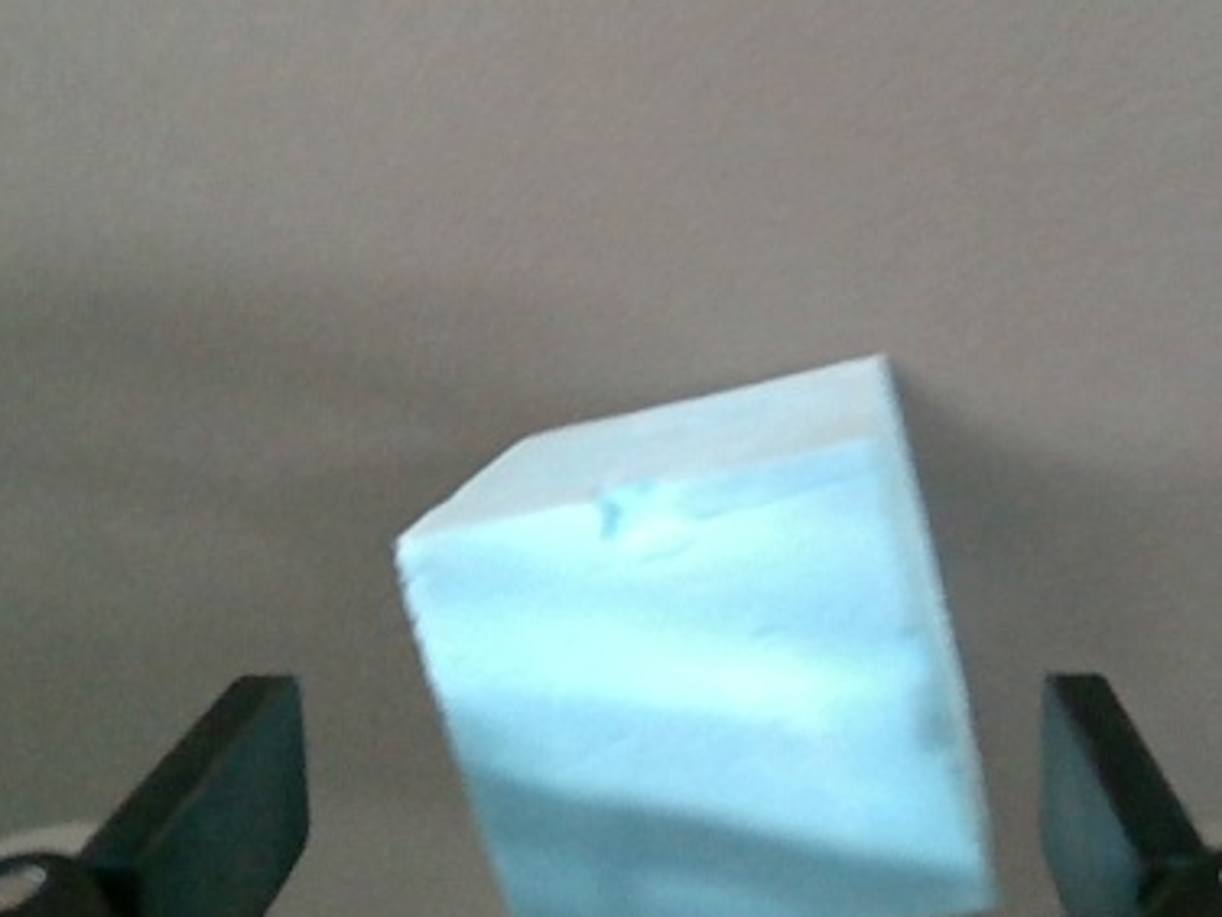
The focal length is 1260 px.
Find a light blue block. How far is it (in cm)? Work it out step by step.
Location: (680, 625)
Opposite edges: (453, 743), (947, 628)
Apparent size = sqrt((947 - 453)**2 + (743 - 628)**2) = 507 px
True size ~ 6.2 cm
Depth = focal length * true size / apparent size = 1260 * 6.2 / 507 = 15.4 cm
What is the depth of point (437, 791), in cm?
21.8
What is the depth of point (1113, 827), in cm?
11.7
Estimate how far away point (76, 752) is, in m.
0.225
